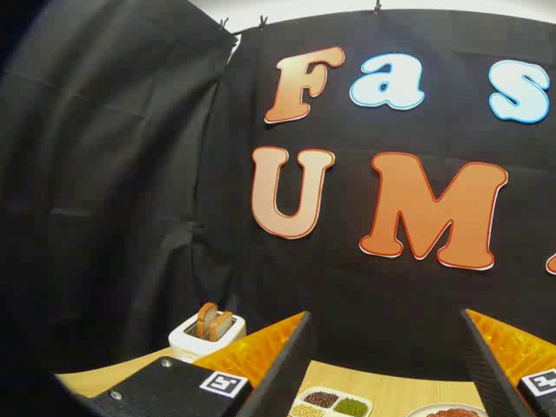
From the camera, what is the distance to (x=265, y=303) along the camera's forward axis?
0.964m

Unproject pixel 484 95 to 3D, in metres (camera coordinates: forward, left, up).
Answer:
(0.574, -0.537, 0.371)

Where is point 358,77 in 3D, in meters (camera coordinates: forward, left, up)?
(0.799, -0.226, 0.483)

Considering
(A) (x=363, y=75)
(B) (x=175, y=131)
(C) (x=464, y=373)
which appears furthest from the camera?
(B) (x=175, y=131)

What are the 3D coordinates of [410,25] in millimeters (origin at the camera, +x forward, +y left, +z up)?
(711, -378, 728)

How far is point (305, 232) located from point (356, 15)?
0.938 meters

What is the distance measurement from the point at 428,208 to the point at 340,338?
0.535 metres

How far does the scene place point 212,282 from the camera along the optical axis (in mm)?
1054

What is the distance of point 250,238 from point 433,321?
65.9 cm

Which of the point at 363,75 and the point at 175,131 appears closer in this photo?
the point at 363,75

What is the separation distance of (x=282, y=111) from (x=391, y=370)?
1033mm

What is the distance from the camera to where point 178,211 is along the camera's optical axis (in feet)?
3.329

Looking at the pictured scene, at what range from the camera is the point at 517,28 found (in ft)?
1.622

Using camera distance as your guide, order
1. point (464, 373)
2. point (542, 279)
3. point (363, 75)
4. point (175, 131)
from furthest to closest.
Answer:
point (175, 131) > point (363, 75) > point (464, 373) > point (542, 279)

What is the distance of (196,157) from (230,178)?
0.172 meters

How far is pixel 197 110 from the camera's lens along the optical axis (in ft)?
3.511

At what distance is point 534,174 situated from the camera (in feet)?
1.623

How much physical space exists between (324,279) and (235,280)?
1.250ft

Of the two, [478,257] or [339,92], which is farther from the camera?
[339,92]

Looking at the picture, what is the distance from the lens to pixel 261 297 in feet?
3.196

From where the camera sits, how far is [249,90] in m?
1.050

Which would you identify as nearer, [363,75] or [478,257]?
[478,257]

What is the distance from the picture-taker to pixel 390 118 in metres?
0.729
